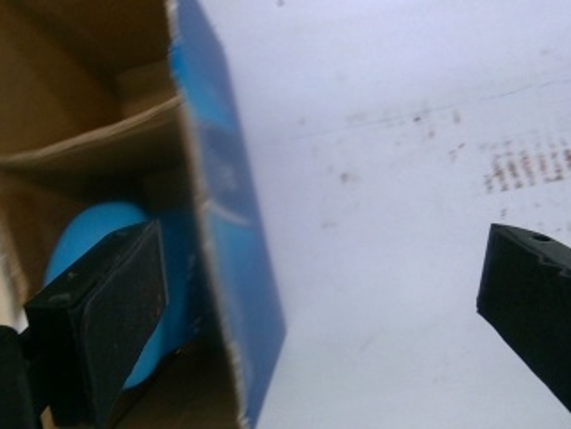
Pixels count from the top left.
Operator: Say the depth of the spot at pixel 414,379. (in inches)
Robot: 12.7 in
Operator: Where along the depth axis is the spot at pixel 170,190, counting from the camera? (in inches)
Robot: 12.8 in
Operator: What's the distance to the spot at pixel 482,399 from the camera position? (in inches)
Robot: 12.5 in
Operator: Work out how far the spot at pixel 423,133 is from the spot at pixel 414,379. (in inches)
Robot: 8.0 in
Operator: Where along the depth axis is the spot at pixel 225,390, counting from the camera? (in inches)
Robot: 9.8 in
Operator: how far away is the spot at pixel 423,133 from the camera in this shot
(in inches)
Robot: 12.5 in
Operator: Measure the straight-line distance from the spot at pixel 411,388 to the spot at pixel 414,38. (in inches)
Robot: 11.4 in
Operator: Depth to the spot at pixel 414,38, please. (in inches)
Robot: 12.5 in
